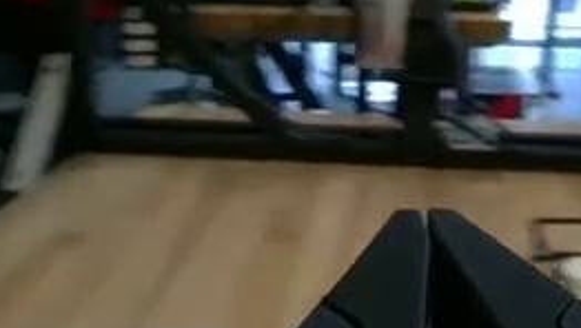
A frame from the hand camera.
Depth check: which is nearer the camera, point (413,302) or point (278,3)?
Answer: point (413,302)
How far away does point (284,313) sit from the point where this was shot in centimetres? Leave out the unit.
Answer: 48.6
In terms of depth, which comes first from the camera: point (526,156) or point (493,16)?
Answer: point (526,156)
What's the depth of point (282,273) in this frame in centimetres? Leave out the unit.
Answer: 53.8
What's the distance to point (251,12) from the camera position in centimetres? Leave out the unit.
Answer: 173.3
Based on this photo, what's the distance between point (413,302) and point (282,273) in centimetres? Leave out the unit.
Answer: 46.8
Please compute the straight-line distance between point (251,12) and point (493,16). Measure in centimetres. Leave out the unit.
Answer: 58.1
